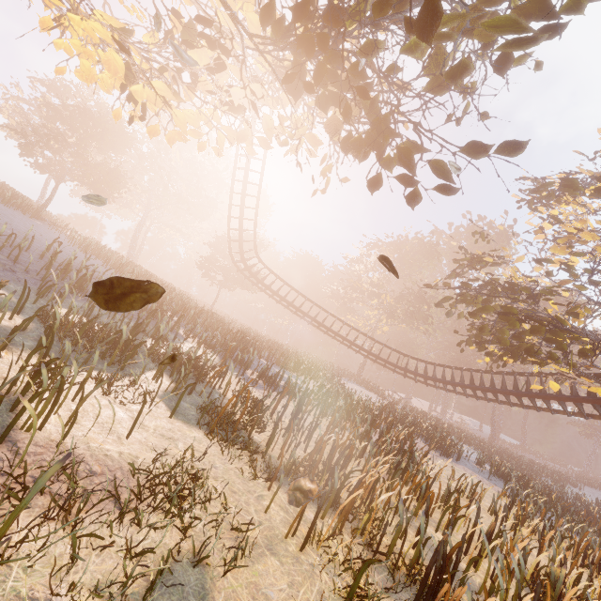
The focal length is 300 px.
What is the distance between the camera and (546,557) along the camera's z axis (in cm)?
993

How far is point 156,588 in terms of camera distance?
3021 mm

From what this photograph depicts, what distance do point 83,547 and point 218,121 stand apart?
30.8ft

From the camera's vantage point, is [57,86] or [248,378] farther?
[57,86]

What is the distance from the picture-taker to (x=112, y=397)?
19.8 feet

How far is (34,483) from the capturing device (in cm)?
313

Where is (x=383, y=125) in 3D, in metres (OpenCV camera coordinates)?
(1.35, -2.83, 4.86)

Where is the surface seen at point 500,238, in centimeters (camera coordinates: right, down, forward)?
(3866, -1210, 5822)

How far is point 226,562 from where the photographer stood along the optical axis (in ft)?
12.3

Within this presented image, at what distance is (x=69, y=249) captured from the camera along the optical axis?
741 inches

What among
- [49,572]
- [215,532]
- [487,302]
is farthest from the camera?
[487,302]

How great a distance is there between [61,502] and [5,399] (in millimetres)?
2113

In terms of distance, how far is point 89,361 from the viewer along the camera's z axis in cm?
693

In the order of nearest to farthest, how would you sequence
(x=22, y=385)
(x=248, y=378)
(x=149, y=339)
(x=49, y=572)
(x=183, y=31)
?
(x=49, y=572) < (x=22, y=385) < (x=183, y=31) < (x=149, y=339) < (x=248, y=378)

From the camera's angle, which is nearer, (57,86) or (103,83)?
(103,83)

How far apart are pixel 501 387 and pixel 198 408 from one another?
2063cm

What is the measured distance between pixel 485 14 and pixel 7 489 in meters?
7.73

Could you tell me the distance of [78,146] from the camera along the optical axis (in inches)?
1022

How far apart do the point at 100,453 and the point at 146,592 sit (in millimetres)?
2293

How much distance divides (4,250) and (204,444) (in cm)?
1084

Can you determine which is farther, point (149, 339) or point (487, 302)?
point (487, 302)

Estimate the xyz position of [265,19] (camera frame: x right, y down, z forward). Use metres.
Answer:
(-0.43, -3.43, 3.67)

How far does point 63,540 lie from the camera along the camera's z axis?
9.82 feet
